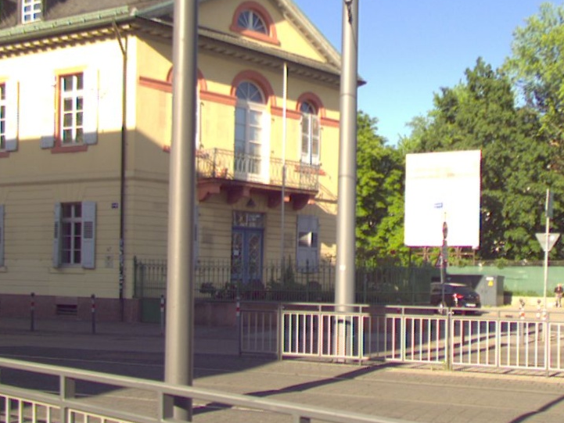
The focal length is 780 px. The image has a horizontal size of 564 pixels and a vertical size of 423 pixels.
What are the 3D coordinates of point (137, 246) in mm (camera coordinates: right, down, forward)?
(-4372, 1044, 23691)

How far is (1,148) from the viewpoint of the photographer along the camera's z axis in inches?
1279

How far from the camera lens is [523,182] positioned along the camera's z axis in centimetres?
5412

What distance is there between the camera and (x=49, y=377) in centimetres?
1141

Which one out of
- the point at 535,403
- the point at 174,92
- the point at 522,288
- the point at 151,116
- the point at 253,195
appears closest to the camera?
the point at 174,92

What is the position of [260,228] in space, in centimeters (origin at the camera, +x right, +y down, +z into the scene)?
(-78, 62, 2768)

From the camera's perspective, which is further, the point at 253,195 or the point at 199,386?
the point at 253,195

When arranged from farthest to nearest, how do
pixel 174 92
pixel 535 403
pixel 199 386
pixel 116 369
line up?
pixel 116 369, pixel 199 386, pixel 535 403, pixel 174 92

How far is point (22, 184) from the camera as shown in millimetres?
25983

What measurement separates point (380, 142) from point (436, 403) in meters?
69.9

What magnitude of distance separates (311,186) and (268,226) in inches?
104

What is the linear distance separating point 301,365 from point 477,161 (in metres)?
40.1

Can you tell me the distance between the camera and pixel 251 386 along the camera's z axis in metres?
10.4

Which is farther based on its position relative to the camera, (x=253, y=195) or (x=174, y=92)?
(x=253, y=195)

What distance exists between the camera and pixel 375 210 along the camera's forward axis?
245ft

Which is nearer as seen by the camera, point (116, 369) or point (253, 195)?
point (116, 369)

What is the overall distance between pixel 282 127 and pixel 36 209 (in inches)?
349

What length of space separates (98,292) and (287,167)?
8.14 meters

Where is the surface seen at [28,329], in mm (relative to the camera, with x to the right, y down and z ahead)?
(-7576, 3434, 23261)

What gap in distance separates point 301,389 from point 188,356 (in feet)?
18.7

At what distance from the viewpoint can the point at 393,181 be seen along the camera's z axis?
73.2 meters

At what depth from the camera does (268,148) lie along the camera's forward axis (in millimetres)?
27691

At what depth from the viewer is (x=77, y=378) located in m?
11.4
